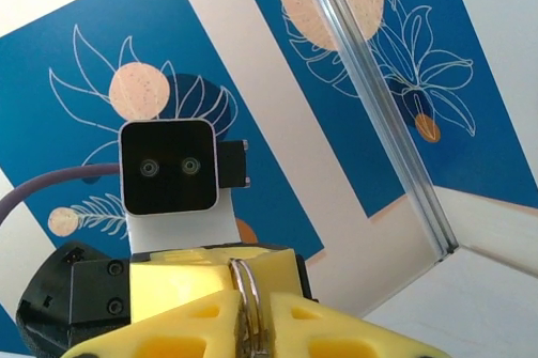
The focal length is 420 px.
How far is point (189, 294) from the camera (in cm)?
10.3
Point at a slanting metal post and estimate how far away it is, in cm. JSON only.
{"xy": [370, 83], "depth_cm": 80.3}
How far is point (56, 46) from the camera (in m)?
0.689
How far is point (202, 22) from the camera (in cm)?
74.3
